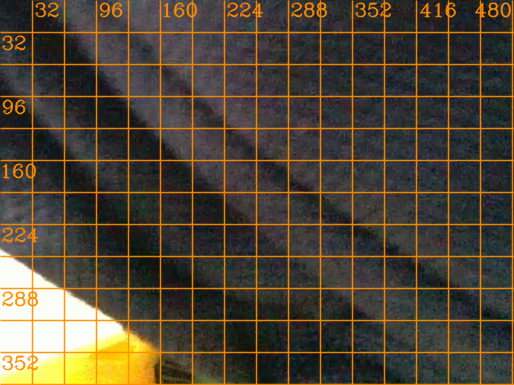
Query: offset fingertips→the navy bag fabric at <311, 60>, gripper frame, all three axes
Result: Right by 0.01 m, up by 0.05 m, back by 0.02 m.
